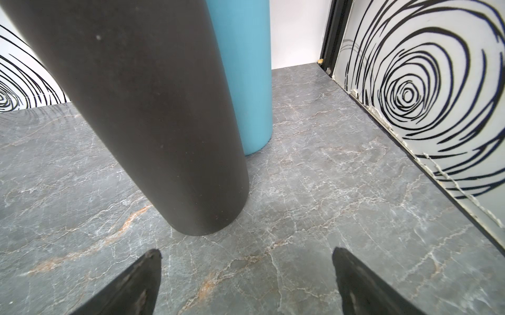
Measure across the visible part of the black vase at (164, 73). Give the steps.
True size ~ 8.3 cm
Opposite edges: (92, 129), (215, 35)
Size in pixels = sqrt((215 - 92)**2 + (129 - 35)**2) = 155 px
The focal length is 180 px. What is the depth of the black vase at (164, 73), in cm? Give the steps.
Depth = focal length * true size / size in pixels = 180 * 8.3 / 155 = 9.6 cm
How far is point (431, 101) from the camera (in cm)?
24.0
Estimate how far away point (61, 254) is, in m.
0.180
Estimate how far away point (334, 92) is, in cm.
32.6
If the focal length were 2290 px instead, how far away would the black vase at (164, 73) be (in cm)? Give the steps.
Depth = focal length * true size / size in pixels = 2290 * 8.3 / 155 = 122.6 cm
